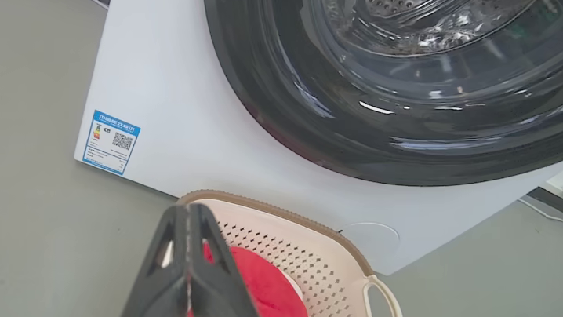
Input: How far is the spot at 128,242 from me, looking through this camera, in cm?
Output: Maybe 53.2 centimeters.
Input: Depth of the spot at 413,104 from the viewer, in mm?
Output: Estimated at 472 millimeters.
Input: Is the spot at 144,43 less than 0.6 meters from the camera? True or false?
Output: true
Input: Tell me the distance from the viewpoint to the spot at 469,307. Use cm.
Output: Around 86.2 centimeters.
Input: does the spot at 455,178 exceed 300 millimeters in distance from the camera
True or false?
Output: true
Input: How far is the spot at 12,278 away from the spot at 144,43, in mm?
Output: Close to 338 millimeters.
